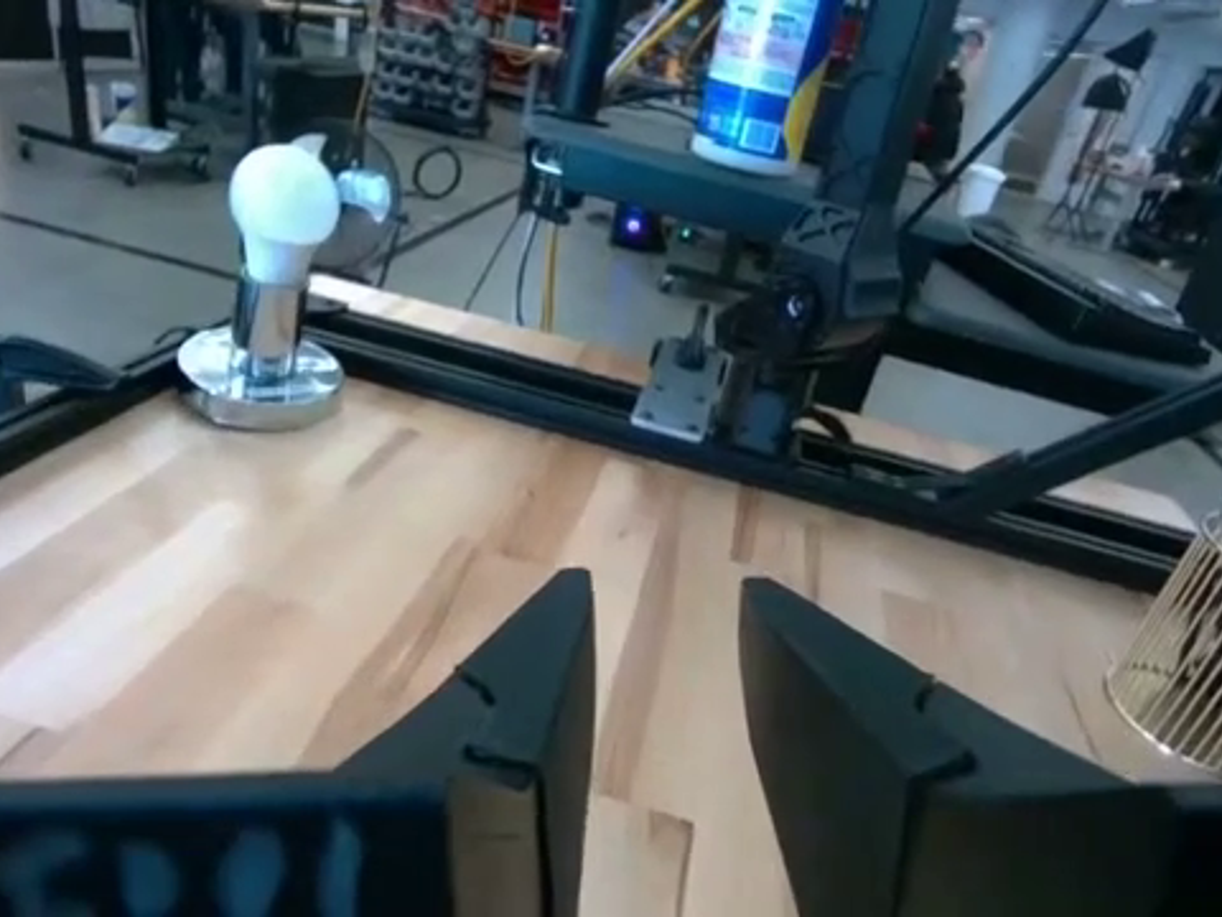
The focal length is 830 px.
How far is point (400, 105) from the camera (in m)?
4.85
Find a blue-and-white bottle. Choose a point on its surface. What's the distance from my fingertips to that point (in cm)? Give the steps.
Where the fingertips would meet: at (679, 610), depth ≈ 11.0 cm
Blue-and-white bottle: at (777, 72), depth ≈ 74.5 cm
Ahead = object depth - fingertip depth = 74.5 - 11.0 = 63.5 cm
Right of the fingertips ≈ 14.9 cm
Down from the fingertips ≈ -37.6 cm
Straight-line distance = √(ahead² + right² + down²) = √(63.5² + 14.9² + (-37.6)²) = 75.3 cm
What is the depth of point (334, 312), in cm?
61.3
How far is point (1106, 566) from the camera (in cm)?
52.4
